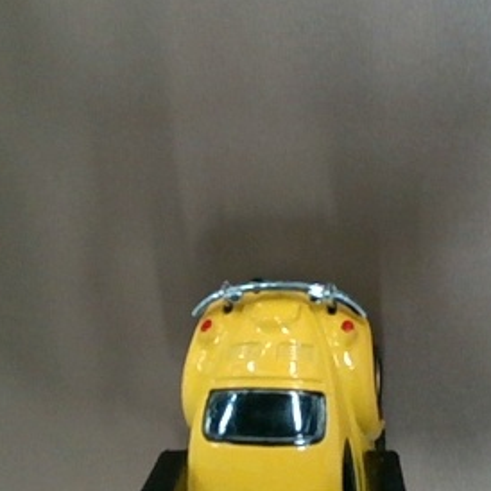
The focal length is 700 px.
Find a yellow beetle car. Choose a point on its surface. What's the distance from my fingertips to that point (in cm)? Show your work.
Where the fingertips would meet: at (277, 489), depth: about 16.4 cm
Yellow beetle car: at (282, 370), depth: about 14.3 cm
Ahead = object depth - fingertip depth = 14.3 - 16.4 = -2.1 cm
Right of the fingertips: about 0.2 cm
Down from the fingertips: about -3.3 cm
Distance = sqrt(ahead^2 + right^2 + down^2) = sqrt((-2.1)^2 + 0.2^2 + (-3.3)^2) = 3.9 cm
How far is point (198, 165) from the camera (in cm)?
16.5
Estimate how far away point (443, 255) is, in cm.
16.1
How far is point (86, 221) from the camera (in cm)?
17.2
